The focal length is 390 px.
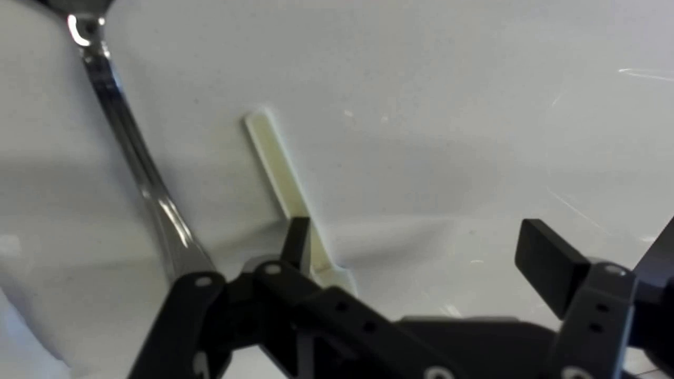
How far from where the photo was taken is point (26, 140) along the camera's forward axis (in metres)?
0.11

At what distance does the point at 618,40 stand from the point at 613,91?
0.02 metres

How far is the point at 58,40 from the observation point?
10.2 cm

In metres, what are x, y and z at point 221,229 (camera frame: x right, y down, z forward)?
(-0.046, 0.015, 0.152)

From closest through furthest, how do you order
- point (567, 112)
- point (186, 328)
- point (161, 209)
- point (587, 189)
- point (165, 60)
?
point (186, 328) → point (165, 60) → point (161, 209) → point (567, 112) → point (587, 189)

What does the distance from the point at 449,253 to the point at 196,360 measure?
0.15m

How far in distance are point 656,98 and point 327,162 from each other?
0.16m

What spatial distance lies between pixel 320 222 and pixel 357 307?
0.254ft

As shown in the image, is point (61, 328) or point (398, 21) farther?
point (61, 328)

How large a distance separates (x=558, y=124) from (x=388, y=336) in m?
0.14

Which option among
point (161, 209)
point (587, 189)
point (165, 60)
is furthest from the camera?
point (587, 189)

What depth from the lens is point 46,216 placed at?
0.418 feet

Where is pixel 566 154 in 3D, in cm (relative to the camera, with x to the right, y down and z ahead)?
(11.0, -1.8, 18.8)

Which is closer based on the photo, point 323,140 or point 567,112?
point 323,140

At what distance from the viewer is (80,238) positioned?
13.5cm

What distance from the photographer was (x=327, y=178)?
6.06 inches

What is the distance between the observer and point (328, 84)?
0.434ft

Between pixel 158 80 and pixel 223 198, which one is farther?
pixel 223 198

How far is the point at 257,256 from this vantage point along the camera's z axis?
0.17 m

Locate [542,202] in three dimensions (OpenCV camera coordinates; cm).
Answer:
(10.7, 0.6, 20.4)

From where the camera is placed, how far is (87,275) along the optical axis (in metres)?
0.14

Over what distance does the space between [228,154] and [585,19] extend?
14.4 cm

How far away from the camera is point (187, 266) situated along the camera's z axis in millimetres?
156
